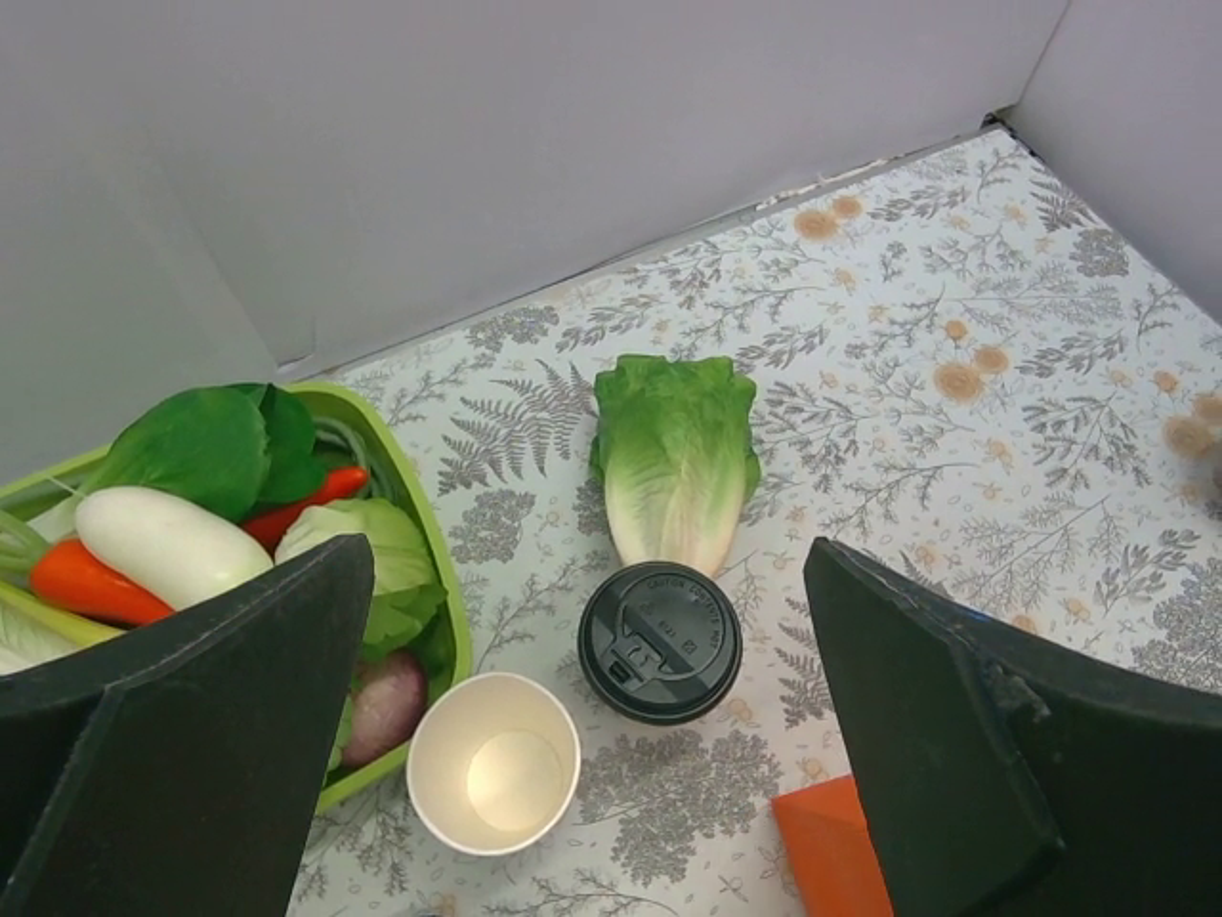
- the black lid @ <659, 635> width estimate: 8.8 centimetres.
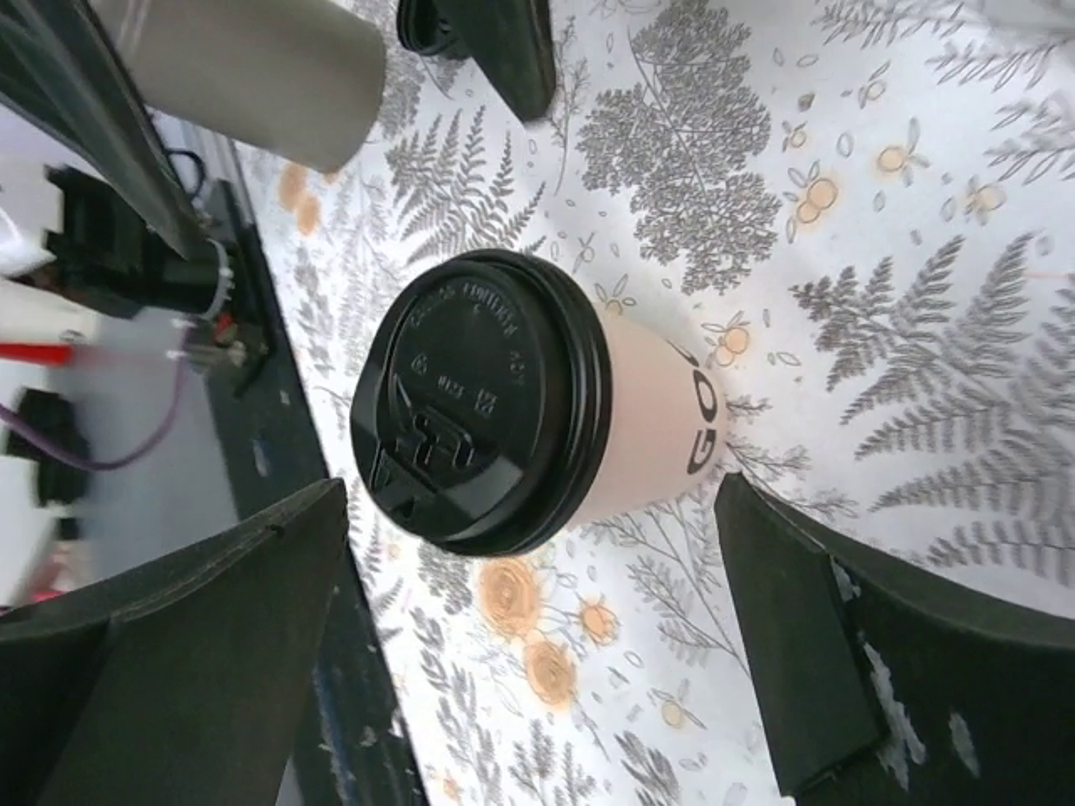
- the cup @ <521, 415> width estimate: 9.9 centimetres.
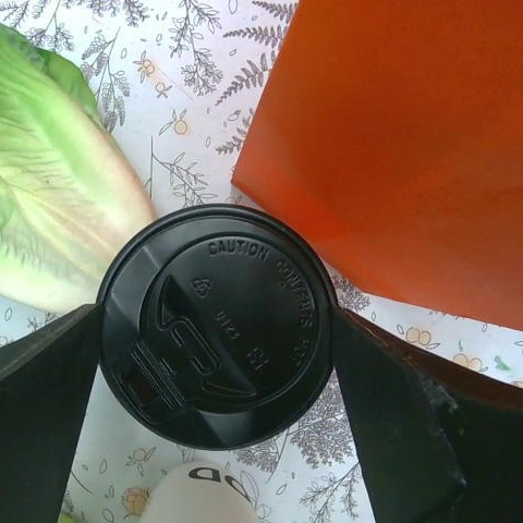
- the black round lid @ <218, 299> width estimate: 7.5 centimetres.
